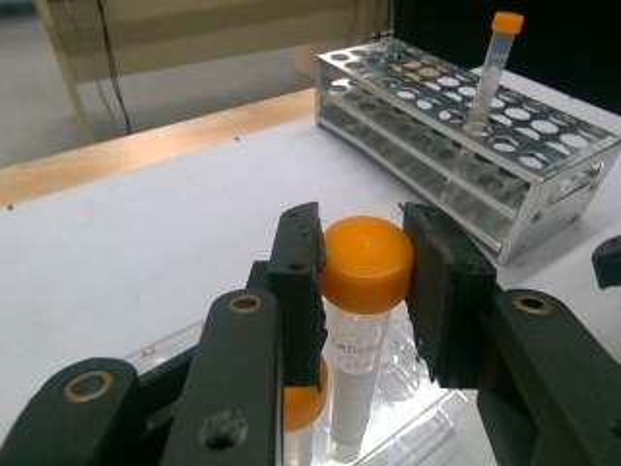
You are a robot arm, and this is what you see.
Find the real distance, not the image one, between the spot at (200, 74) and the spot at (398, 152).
219.6 cm
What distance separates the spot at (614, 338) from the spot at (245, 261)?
23.7 cm
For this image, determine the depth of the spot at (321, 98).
41.4 cm
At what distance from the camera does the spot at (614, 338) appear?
24.9 cm
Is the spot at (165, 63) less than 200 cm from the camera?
yes
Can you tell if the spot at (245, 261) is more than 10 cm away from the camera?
yes
